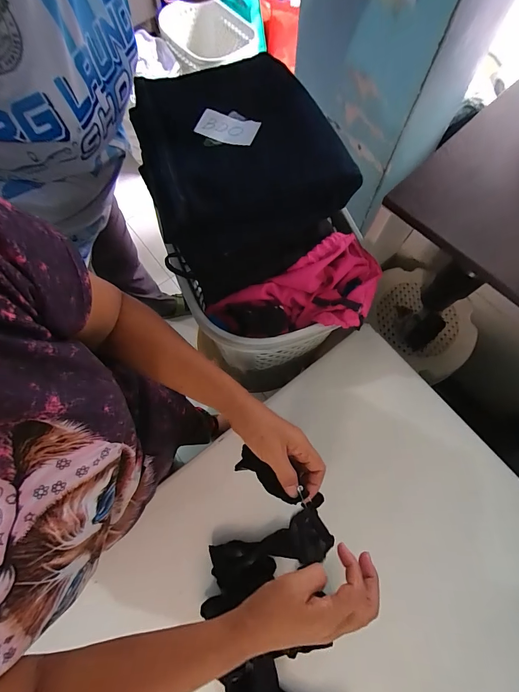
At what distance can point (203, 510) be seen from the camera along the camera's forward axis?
1.795 ft

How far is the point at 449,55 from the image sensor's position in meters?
0.506

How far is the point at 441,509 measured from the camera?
58.7 centimetres

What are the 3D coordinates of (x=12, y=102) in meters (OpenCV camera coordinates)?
(-0.242, -0.237, 0.321)

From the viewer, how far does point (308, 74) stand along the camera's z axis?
687 mm

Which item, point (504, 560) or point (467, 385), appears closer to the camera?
point (504, 560)

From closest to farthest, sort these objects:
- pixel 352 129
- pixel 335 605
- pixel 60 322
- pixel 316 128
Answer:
pixel 60 322, pixel 335 605, pixel 316 128, pixel 352 129

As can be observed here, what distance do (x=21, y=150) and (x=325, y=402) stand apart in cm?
55.0

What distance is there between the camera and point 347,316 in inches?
18.59

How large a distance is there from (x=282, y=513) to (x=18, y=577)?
0.388 metres

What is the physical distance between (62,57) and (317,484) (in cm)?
50.8

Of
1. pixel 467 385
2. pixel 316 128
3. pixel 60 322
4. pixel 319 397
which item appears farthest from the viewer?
pixel 467 385

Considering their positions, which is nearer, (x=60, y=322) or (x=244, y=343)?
(x=60, y=322)

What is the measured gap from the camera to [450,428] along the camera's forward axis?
575 mm

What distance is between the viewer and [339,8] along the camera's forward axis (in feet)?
1.811

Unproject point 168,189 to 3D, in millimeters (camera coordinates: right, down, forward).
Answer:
(-101, -173, 366)

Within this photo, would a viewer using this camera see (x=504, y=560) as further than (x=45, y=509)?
Yes

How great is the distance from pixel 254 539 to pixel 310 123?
612 millimetres

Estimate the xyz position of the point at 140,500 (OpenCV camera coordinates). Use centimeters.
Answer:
(-15.9, 20.8, 43.1)

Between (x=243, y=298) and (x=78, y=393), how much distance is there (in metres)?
0.283

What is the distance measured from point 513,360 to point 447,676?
2.620ft

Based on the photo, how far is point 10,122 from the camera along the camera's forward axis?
0.327 metres

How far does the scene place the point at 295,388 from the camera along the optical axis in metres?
0.605
